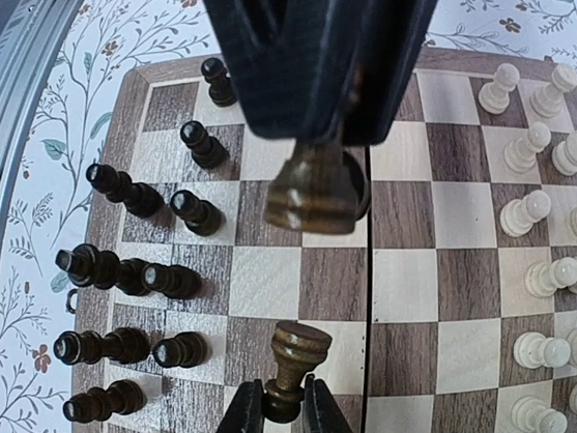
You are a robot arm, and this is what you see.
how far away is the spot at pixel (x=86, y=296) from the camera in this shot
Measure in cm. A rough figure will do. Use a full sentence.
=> The spot at pixel (x=86, y=296) appears at a camera distance of 16 centimetres.
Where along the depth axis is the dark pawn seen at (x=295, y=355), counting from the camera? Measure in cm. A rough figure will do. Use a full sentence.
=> The z-distance from the camera to the dark pawn seen at (x=295, y=355) is 8 centimetres.
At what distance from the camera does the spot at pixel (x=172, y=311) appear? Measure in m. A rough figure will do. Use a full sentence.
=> Along the camera's viewing axis, the spot at pixel (x=172, y=311) is 0.15 metres out.
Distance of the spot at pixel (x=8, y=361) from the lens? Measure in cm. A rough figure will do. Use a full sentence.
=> Along the camera's viewing axis, the spot at pixel (x=8, y=361) is 18 centimetres out.
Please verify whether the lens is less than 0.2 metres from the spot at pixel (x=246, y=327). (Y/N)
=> Y
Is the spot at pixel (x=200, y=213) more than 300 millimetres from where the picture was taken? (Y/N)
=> N
